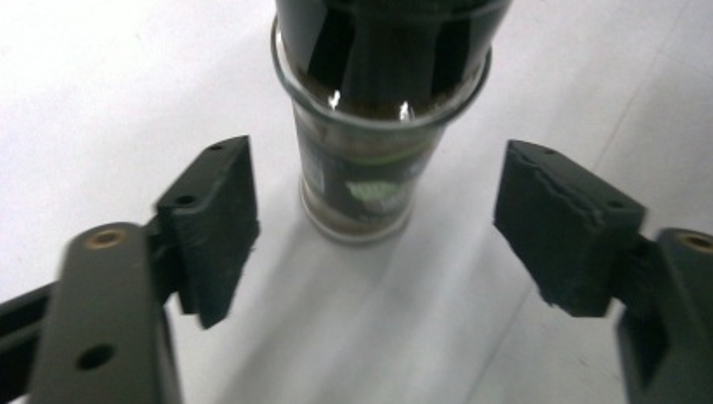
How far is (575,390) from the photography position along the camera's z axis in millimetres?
122

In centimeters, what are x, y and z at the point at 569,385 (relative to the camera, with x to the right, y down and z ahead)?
(6.9, 6.0, 12.2)

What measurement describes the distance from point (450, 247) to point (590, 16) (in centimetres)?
14.7

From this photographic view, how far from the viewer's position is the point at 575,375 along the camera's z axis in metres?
0.124

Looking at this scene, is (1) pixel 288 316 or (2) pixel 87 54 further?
(2) pixel 87 54

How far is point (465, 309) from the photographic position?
13.0cm

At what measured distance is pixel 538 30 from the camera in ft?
0.599

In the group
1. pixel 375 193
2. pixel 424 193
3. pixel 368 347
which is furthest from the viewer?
pixel 424 193

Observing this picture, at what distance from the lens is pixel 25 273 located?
0.413 ft

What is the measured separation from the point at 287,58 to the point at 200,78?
0.359 ft

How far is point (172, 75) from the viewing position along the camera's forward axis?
0.526 ft

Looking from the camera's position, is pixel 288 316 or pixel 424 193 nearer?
pixel 288 316

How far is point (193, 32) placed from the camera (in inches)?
6.70

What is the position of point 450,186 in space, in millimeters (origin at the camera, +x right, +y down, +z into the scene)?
(37, -6, 148)

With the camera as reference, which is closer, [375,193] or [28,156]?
[375,193]

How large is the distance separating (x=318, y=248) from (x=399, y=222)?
3.1 centimetres

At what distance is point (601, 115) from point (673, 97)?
0.127 ft

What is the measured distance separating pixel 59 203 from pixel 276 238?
0.081m

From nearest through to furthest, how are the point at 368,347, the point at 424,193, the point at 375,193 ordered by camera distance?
the point at 375,193 < the point at 368,347 < the point at 424,193

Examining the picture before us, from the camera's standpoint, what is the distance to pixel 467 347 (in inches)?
4.92

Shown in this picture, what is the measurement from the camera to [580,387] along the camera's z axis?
122 mm

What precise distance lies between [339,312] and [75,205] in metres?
0.104

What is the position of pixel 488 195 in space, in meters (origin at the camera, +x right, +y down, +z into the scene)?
(0.051, -0.003, 0.147)
